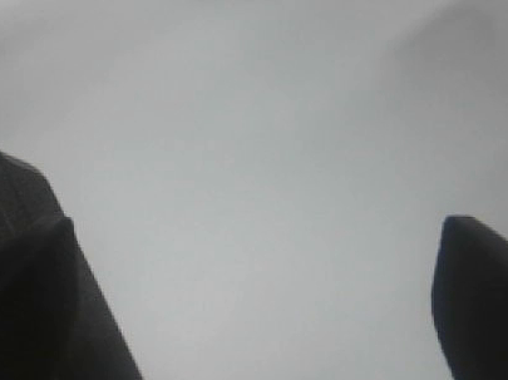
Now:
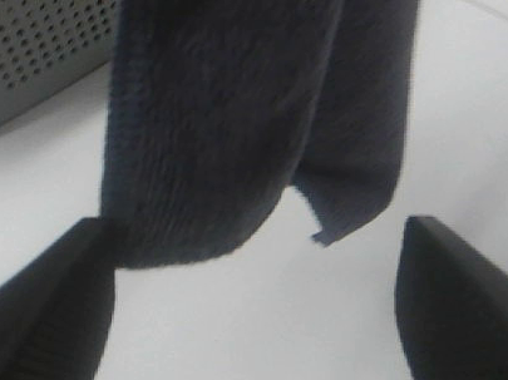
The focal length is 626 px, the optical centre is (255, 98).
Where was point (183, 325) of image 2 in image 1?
[354, 126]
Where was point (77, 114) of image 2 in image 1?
out of view
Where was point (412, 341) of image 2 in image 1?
on the gripper
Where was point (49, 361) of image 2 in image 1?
on the gripper
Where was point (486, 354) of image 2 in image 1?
on the gripper
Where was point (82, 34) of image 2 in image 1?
out of view
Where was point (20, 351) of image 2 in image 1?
on the gripper
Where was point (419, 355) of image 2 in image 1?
on the gripper
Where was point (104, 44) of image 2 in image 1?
out of view
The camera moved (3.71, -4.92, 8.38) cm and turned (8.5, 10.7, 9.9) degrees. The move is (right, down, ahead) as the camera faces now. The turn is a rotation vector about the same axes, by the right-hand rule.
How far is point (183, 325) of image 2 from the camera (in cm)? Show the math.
Match in image 1: (354, 126)
Lens distortion: small
Without the rotation = (354, 126) rotated by (-8.5, -10.7, -9.9) degrees = (249, 212)
Disparity in y = 212 − 325 = -113 px
Pixels from centre = 212 − 98 = 114 px
Depth = (focal length × move down − pixels from centre × move ahead) / disparity = (626 × (-4.92) − 114 × 8.38) / (-113) = (-3079.92 − 955.32) / (-113) = -4035.24 / (-113) = 35.7 cm
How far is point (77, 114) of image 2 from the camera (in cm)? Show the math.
Match in image 1: out of view, so can't triangulate
Depth by eye ≈ 45.9 cm
